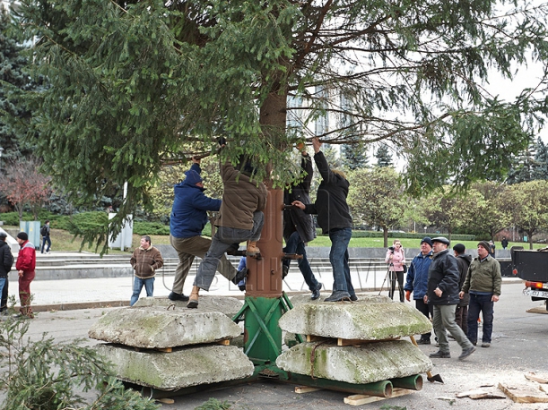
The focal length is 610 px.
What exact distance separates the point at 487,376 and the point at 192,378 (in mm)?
4146

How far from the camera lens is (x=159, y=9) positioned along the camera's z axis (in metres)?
5.98

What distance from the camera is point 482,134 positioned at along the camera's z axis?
7026 mm

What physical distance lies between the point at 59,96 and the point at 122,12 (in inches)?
46.5

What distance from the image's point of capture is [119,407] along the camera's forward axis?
4.93 meters

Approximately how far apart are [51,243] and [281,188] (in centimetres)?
3299

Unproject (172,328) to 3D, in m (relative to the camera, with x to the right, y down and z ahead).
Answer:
(-1.00, 1.23, 6.04)

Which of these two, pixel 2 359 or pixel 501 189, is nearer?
pixel 2 359

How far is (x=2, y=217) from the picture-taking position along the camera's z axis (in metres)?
41.0

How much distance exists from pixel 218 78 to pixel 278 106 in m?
1.56

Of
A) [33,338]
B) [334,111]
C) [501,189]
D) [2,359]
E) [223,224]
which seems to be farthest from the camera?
[501,189]

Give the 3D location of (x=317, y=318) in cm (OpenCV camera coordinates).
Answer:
(46, 119, 642)

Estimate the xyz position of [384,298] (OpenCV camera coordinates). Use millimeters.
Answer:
(1347, 1145, 7468)

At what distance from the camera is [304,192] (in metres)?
7.89

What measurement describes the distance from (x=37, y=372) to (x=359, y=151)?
519 centimetres

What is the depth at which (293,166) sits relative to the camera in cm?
686

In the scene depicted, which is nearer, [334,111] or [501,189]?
[334,111]

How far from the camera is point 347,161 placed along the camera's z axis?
182ft

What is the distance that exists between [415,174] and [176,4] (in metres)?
3.76

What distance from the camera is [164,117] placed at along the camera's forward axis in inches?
260

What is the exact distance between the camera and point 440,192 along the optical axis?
8269mm

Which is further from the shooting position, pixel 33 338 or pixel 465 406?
pixel 33 338

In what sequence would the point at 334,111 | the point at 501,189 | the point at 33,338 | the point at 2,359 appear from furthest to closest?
the point at 501,189 → the point at 33,338 → the point at 334,111 → the point at 2,359
